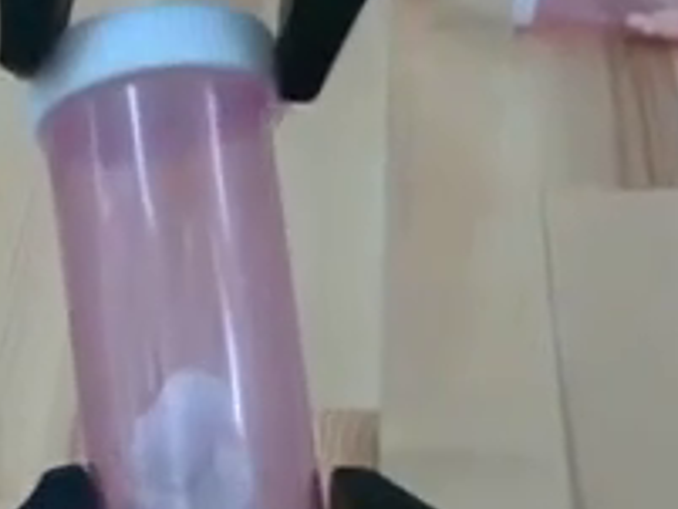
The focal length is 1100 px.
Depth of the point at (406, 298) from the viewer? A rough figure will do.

About 31 centimetres.

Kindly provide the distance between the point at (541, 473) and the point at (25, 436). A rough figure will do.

About 13 centimetres.

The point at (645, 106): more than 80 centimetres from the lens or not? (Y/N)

N.

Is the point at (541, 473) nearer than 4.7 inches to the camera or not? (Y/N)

N.

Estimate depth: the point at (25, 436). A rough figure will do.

About 28 centimetres.

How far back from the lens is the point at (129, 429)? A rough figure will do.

About 10 centimetres.

